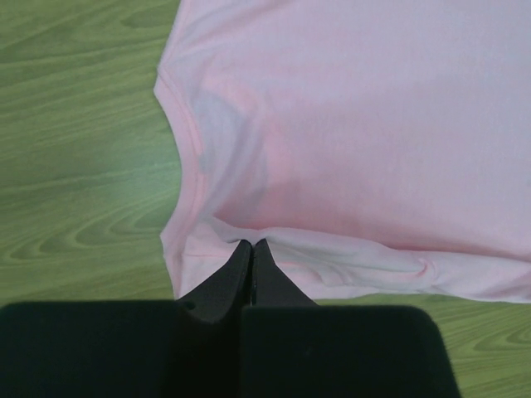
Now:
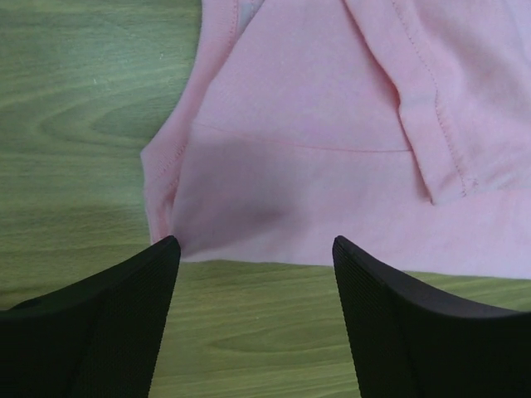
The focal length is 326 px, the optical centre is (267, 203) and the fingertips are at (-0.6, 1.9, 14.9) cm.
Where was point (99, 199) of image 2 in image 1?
[140, 263]
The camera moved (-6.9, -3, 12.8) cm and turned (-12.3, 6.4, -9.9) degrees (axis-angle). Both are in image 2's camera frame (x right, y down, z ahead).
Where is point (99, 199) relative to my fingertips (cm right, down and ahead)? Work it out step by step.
In image 1: (140, 263)
Lens distortion: small
With the camera's turn undone = (140, 263) rotated by (12.3, -6.4, 9.9) degrees = (95, 167)
Disparity in y = 167 - 199 = -32 px
Pixels from centre = 167 - 203 = -36 px
Depth = (focal length * move down - pixels from centre * move ahead) / disparity = (326 * (-3) - (-36) * 12.8) / (-32) = (-978 - (-460.8)) / (-32) = -517.2 / (-32) = 16.2 cm
Right of the camera ~ -8.5 cm
Down from the camera ~ -0.2 cm
From the fingertips = (right, down, depth) - fingertips = (-8.5, -0.2, 16.2) - (-0.6, 1.9, 14.9) = (-7.9, -2.1, 1.3) cm
If I closed now, would that point be between the fingertips? no
